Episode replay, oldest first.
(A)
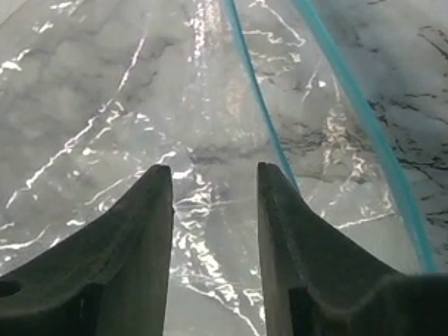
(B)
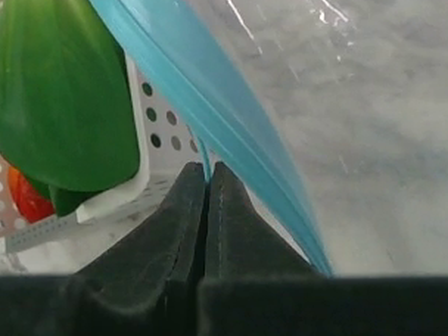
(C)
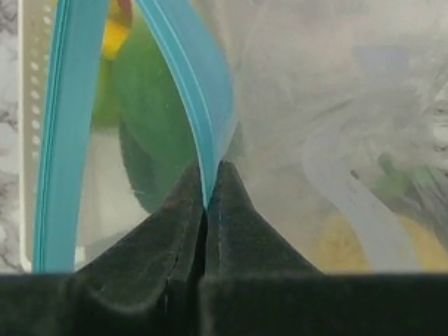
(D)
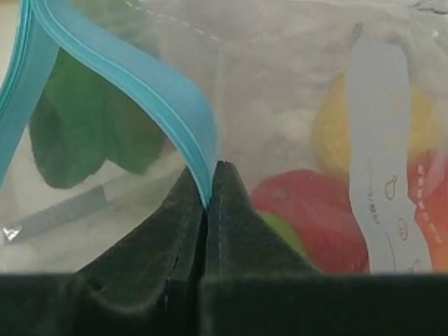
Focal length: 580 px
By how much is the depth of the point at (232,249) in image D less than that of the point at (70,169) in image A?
219 millimetres.
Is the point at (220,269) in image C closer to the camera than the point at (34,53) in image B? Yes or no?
Yes.
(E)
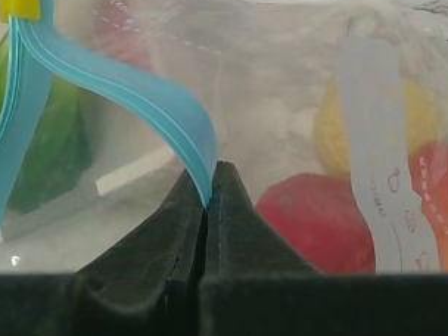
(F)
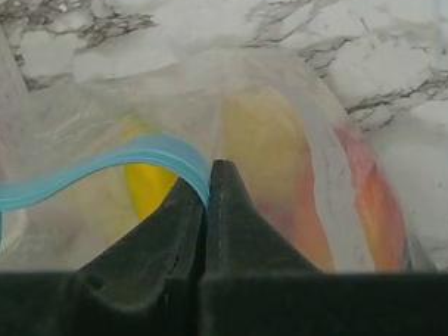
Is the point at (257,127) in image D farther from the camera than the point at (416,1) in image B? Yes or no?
Yes.
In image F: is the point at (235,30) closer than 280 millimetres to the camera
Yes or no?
No.
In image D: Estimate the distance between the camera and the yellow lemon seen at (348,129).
313 millimetres.
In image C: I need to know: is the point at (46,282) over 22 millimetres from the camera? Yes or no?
Yes.
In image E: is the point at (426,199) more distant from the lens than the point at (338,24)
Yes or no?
No.
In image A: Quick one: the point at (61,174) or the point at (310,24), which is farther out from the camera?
The point at (61,174).
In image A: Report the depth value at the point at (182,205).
255 millimetres.
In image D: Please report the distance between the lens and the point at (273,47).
391 millimetres.
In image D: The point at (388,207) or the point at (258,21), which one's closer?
The point at (388,207).
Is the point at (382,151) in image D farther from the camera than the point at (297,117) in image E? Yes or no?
No.
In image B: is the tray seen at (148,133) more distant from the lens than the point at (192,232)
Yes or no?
Yes.
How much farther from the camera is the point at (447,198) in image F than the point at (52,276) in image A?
277 millimetres.
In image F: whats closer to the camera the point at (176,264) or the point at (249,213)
The point at (176,264).
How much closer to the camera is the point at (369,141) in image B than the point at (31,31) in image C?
224 millimetres.
